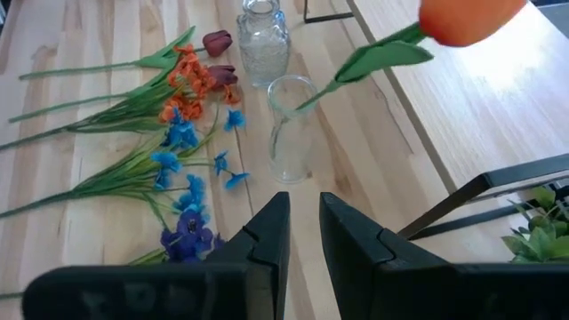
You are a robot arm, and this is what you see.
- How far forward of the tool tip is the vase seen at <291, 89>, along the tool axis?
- Something like 18.7 cm.
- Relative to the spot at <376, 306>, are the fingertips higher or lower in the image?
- In the image, the fingertips appear higher than the spot at <376, 306>.
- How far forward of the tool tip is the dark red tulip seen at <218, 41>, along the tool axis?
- Something like 39.5 cm.
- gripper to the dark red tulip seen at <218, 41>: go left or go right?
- It's left for the dark red tulip seen at <218, 41>.
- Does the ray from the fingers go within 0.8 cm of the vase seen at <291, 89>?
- No
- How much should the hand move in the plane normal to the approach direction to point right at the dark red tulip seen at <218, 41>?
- To center the dark red tulip seen at <218, 41> on the tool axis, the gripper moves 11.3 cm left and 6.8 cm up.
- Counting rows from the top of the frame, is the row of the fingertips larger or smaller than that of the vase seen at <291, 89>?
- The row number is larger for the fingertips.
